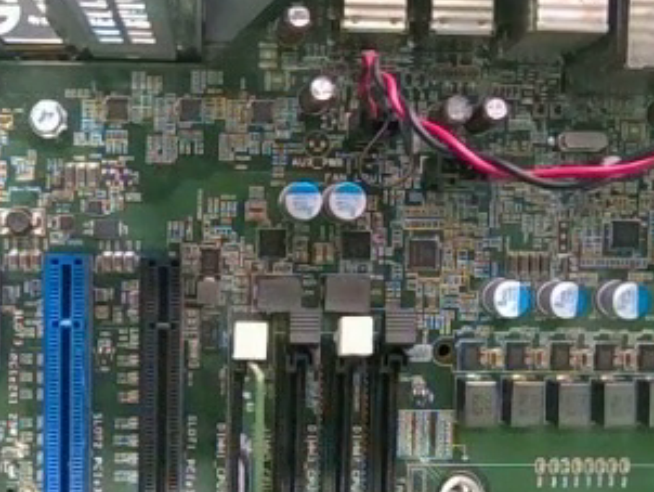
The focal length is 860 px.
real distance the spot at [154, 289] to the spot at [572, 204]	9.6 cm
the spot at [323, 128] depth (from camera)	19.2 cm
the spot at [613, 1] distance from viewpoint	17.3 cm
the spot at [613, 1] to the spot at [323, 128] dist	6.3 cm
